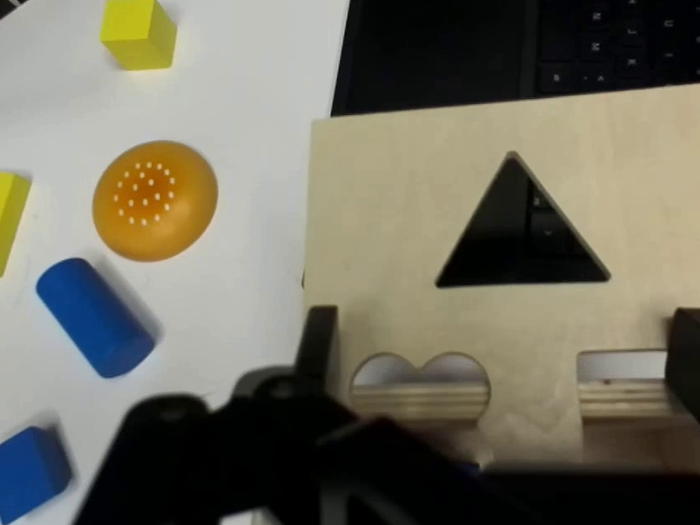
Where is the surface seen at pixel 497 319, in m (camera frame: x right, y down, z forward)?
(0.040, 0.016, 0.166)

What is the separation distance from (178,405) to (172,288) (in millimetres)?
236

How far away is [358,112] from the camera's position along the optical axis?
335 millimetres

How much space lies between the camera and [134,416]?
10.9 centimetres

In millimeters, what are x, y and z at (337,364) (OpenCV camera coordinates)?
(-3, 25, 150)

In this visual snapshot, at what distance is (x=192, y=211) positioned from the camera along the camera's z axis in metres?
0.34

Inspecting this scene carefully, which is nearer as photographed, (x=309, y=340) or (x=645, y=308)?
(x=309, y=340)

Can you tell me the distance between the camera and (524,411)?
159 millimetres

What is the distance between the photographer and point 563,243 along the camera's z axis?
0.29 m

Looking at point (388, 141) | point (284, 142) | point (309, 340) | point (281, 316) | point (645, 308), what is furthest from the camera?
point (284, 142)

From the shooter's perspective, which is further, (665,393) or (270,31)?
(270,31)

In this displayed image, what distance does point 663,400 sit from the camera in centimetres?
15.5

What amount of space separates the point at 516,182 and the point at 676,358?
0.544 feet

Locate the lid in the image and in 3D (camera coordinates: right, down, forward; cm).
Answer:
(395, 231), at (1.3, -0.9, 17.8)

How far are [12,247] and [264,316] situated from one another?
0.16m

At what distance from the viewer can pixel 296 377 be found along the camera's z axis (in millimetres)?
120

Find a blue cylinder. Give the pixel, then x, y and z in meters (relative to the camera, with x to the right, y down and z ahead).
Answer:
[95,315], at (-0.125, 0.026, 0.311)

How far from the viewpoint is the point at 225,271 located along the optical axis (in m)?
0.33

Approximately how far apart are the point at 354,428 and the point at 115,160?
0.992ft
